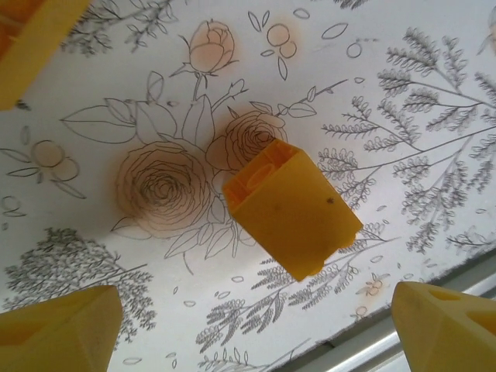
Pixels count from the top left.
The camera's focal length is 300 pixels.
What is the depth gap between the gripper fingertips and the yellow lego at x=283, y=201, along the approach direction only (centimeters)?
1.2 centimeters

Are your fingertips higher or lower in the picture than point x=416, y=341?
higher

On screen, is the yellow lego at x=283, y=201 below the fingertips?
no

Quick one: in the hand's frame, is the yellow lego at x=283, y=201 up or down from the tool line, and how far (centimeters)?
2.8 centimeters up

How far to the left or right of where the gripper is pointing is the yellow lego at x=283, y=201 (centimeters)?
0.8 centimeters right

